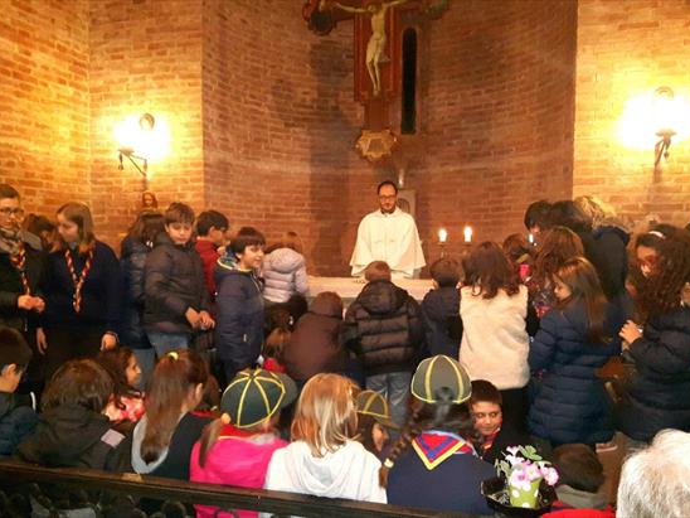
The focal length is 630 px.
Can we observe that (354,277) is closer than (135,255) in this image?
No

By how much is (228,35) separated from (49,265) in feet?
16.9

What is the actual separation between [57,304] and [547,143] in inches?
262

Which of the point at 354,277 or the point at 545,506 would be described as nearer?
the point at 545,506

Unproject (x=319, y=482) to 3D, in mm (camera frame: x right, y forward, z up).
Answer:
(-99, 2403, -854)

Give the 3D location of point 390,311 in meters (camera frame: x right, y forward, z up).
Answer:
(0.30, 4.15, -0.35)

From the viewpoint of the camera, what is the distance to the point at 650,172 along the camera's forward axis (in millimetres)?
6907

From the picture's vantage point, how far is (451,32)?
397 inches

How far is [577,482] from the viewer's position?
2.59m

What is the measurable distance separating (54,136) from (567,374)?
6.94m

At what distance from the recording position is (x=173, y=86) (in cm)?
809

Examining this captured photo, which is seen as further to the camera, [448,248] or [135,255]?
[448,248]

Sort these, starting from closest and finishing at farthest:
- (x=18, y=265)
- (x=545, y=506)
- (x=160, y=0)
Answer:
(x=545, y=506) → (x=18, y=265) → (x=160, y=0)

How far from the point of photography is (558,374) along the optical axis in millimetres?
3492

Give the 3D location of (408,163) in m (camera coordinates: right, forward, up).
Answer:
(1.03, 10.23, 1.56)

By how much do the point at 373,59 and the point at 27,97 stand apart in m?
4.34

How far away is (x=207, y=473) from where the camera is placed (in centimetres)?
255

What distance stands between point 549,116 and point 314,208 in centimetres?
386

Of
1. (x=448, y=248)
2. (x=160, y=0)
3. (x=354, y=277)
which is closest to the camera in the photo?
(x=354, y=277)

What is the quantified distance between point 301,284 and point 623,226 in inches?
101

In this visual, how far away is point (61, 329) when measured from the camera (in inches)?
186

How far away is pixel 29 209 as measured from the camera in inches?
294

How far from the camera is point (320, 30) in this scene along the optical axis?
332 inches
